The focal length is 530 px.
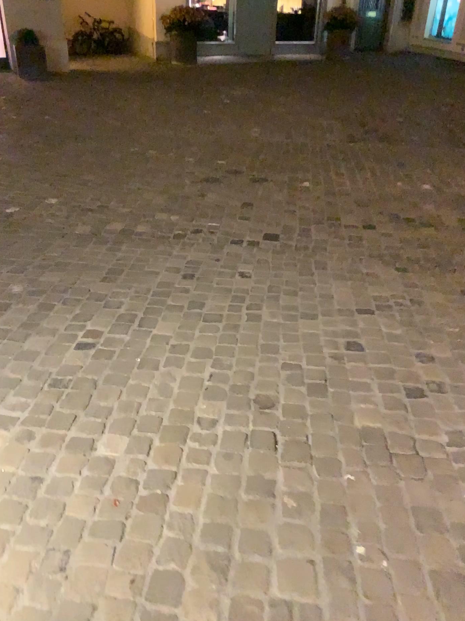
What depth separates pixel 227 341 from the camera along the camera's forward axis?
2460 millimetres

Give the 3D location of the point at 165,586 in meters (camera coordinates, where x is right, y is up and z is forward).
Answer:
(-0.17, -0.71, 1.39)

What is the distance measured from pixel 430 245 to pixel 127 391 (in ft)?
7.84

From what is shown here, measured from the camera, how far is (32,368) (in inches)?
87.1

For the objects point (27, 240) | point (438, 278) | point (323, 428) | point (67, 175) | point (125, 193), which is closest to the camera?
point (323, 428)

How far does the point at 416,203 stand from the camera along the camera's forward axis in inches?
166

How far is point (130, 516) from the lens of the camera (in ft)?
5.20

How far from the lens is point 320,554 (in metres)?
1.51

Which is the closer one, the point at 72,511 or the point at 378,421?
the point at 72,511

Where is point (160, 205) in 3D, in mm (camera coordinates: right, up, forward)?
(-548, 796, 4038)

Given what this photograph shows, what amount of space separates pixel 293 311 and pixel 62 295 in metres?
1.20

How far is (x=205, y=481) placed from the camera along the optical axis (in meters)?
1.72

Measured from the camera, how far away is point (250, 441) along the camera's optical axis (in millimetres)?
1891

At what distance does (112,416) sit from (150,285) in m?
1.08

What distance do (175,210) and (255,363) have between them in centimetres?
199

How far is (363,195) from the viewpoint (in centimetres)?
433

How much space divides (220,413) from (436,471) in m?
0.77

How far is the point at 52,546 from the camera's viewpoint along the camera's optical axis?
148 centimetres

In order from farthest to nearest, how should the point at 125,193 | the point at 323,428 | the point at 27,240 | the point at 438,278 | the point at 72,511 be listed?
1. the point at 125,193
2. the point at 27,240
3. the point at 438,278
4. the point at 323,428
5. the point at 72,511

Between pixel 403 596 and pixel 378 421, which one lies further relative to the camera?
pixel 378 421

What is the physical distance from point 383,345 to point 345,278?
2.38 ft

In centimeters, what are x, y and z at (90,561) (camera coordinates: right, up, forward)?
(-38, -68, 145)

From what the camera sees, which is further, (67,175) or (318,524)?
(67,175)
